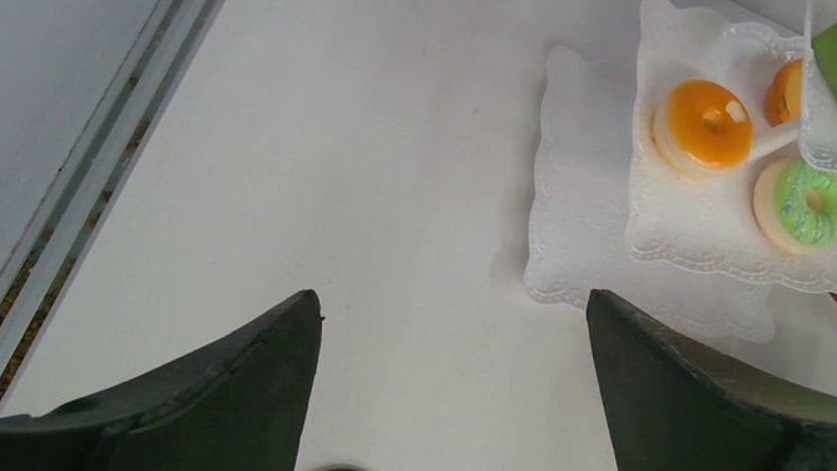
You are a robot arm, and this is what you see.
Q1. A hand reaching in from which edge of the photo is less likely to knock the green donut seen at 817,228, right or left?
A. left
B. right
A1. A.

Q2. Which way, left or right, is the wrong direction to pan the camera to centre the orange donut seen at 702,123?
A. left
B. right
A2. A.

